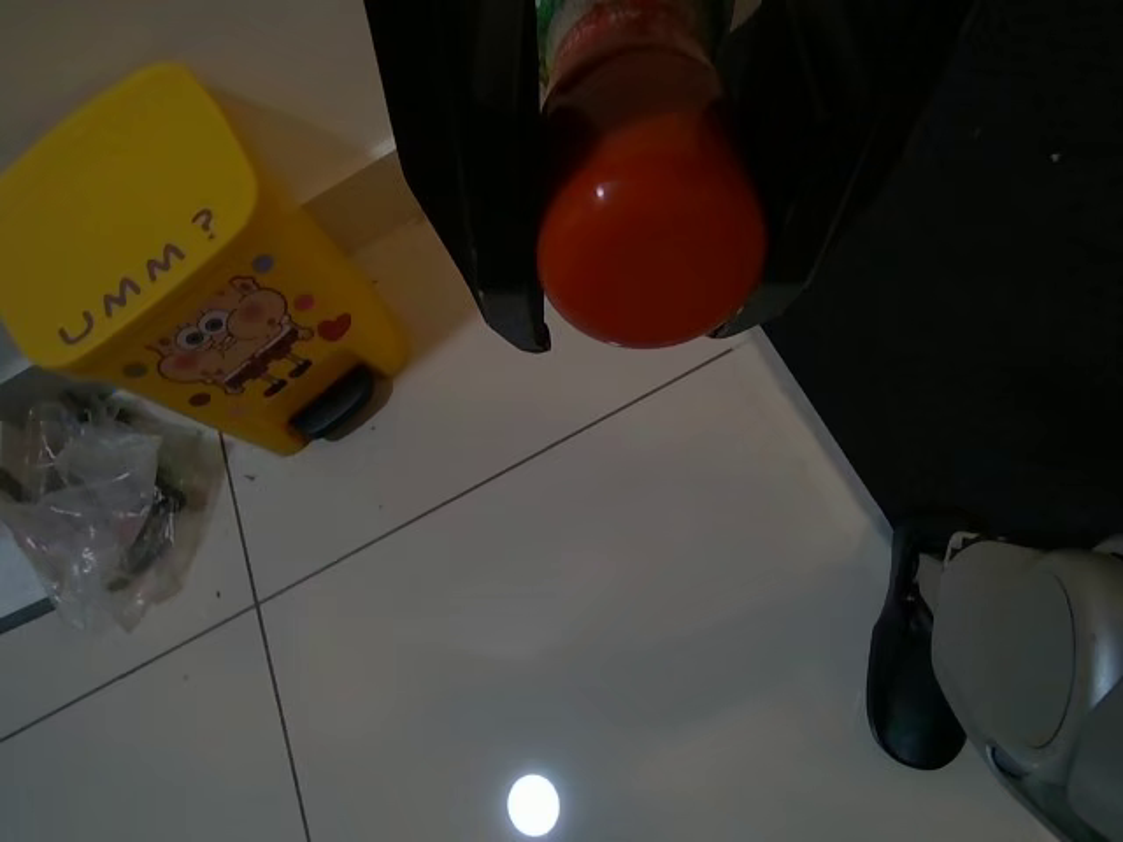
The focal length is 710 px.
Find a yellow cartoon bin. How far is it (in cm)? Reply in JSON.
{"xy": [165, 276], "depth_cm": 41.7}
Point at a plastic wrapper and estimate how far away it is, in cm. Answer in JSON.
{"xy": [107, 500], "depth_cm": 60.2}
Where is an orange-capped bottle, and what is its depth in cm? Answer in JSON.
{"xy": [653, 223], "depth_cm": 6.8}
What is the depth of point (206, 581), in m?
0.66
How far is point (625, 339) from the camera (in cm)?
7.7
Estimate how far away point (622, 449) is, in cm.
62.9
